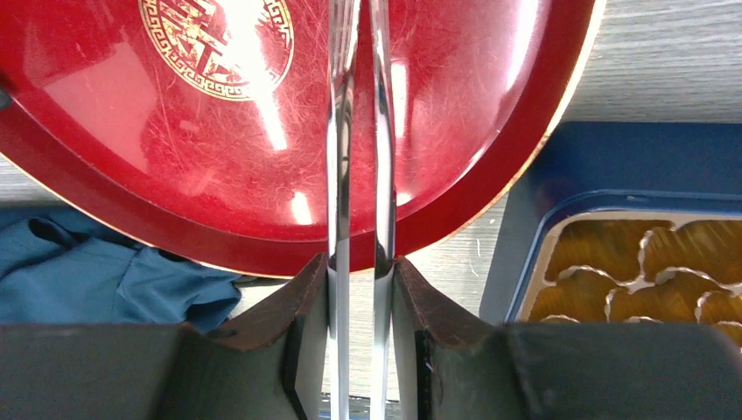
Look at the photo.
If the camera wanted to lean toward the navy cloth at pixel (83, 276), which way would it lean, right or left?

left

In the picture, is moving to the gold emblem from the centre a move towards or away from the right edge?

away from

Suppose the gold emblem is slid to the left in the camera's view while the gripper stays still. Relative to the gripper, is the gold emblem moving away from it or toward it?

away from it

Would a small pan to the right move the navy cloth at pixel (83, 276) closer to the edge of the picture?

yes

